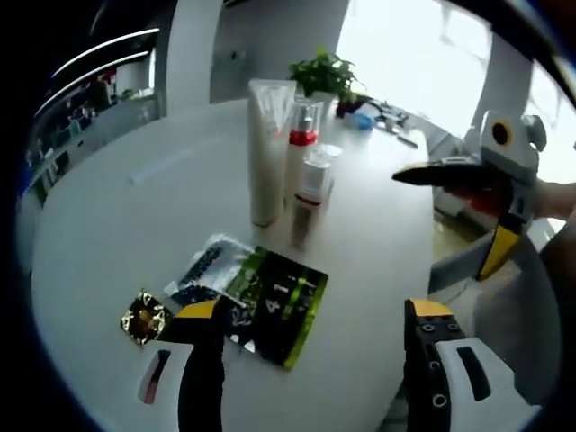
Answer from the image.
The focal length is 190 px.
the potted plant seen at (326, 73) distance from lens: 688 mm
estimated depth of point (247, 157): 404 mm
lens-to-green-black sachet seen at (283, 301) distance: 187 mm
